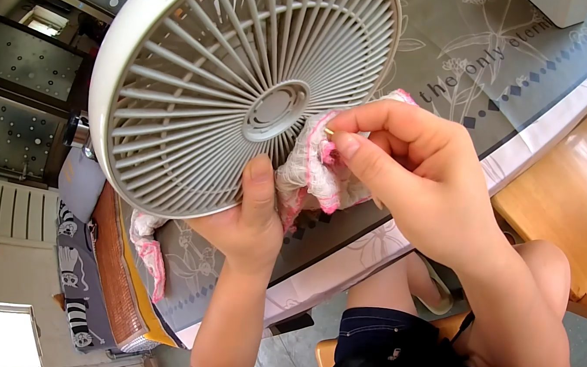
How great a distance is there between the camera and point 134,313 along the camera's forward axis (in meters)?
1.155

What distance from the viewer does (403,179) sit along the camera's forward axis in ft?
0.418

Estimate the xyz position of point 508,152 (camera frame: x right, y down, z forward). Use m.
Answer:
(0.197, -0.033, 0.187)

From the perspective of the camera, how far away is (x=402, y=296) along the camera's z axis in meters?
0.482

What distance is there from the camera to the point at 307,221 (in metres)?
0.285

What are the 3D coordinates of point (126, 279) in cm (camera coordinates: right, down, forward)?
(-96.0, 52.0, 122.9)

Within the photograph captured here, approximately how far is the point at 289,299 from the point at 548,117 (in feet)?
1.127

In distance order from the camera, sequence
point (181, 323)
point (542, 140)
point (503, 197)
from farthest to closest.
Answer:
point (503, 197) → point (181, 323) → point (542, 140)

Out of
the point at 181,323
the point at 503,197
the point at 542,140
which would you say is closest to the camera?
the point at 542,140

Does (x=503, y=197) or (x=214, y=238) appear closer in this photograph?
(x=214, y=238)

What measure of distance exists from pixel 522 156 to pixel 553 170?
40.1 centimetres

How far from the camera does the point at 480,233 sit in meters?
0.112

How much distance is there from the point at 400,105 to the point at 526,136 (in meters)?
0.170

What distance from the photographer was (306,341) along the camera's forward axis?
3.416ft

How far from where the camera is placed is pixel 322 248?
27.3cm

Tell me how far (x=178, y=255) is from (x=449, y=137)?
406 millimetres

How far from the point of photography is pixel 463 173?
0.113 meters

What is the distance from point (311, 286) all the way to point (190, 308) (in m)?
0.219

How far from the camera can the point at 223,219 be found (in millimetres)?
183

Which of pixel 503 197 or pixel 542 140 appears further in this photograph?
pixel 503 197

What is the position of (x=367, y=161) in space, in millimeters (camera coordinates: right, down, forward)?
(39, -12, 138)

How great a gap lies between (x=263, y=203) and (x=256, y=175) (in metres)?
0.021
